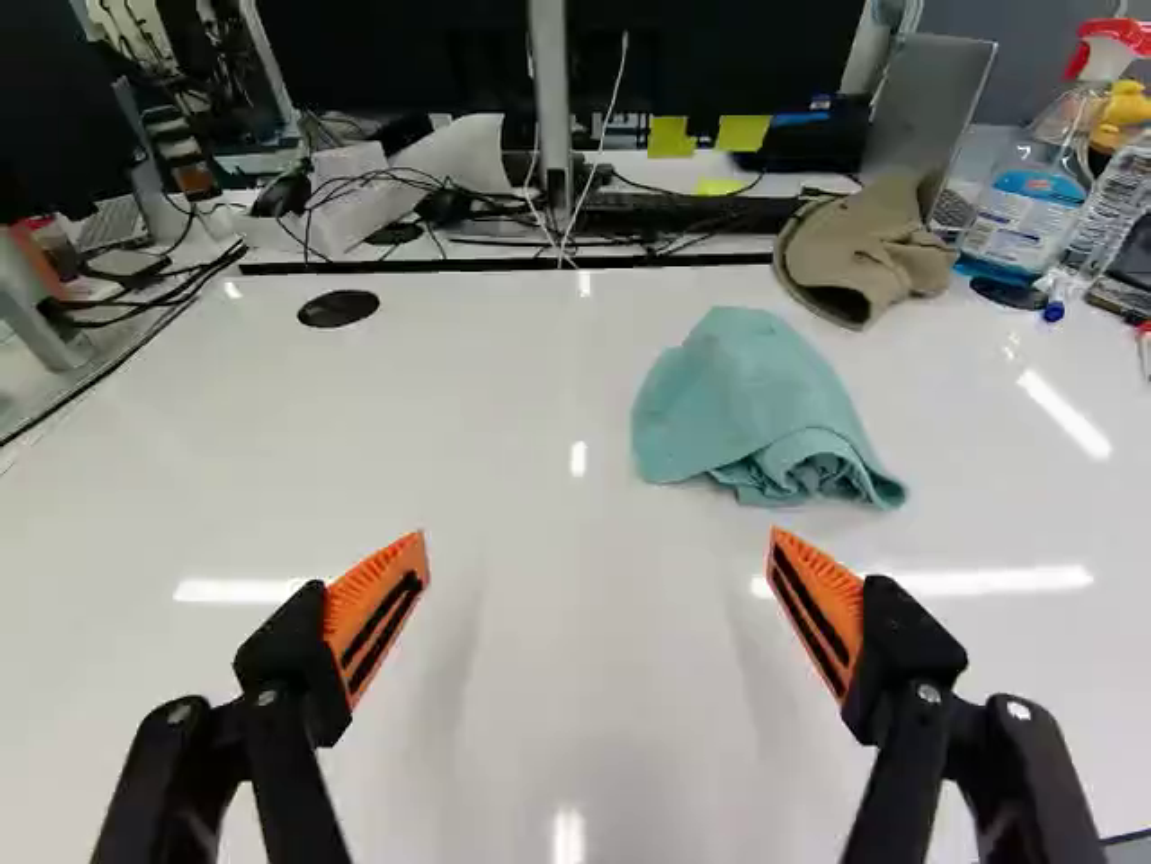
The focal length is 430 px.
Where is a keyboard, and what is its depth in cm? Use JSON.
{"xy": [608, 211], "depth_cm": 60.3}
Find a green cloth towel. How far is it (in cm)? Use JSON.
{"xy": [741, 404], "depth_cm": 29.5}
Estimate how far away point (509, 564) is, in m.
0.26
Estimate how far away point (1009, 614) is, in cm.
23.4
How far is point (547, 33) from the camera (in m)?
0.45
